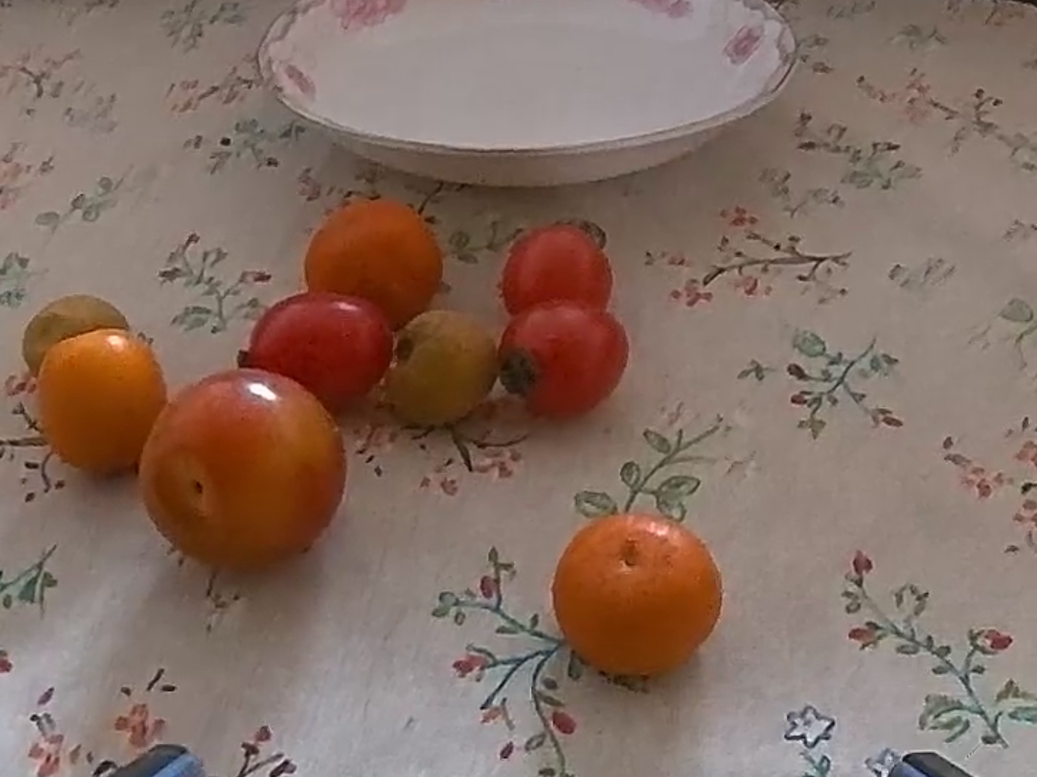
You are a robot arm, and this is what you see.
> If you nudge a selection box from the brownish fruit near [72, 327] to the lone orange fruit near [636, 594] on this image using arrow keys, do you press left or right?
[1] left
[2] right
2
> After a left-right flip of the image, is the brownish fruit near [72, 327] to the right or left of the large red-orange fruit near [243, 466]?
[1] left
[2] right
2
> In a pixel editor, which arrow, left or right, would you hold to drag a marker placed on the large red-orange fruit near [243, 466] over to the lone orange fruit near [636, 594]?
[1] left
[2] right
2
